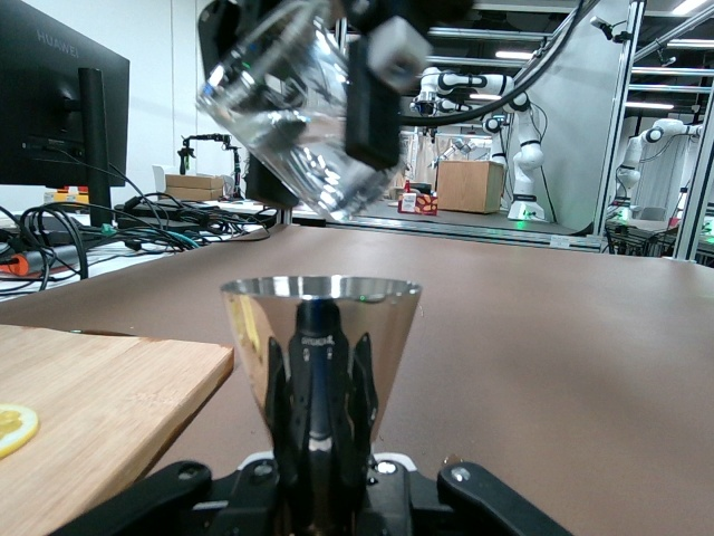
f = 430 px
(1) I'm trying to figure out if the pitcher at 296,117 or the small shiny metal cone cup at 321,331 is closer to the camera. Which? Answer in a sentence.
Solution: In the comparison between the pitcher at 296,117 and the small shiny metal cone cup at 321,331, the closer to the camera is the small shiny metal cone cup.
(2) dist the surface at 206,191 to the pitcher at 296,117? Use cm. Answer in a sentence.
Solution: The segment joining the surface at 206,191 and the pitcher at 296,117 has a length of 233.0 cm.
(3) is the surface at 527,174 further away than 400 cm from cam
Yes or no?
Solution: no
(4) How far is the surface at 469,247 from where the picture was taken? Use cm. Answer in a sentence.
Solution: The distance between the lens and the surface at 469,247 is 117.3 cm.
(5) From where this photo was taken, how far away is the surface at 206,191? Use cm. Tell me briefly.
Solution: The surface at 206,191 sits 238.4 cm from the camera.
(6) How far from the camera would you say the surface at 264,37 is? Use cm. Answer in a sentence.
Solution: The surface at 264,37 has a depth from the camera of 22.0 cm.
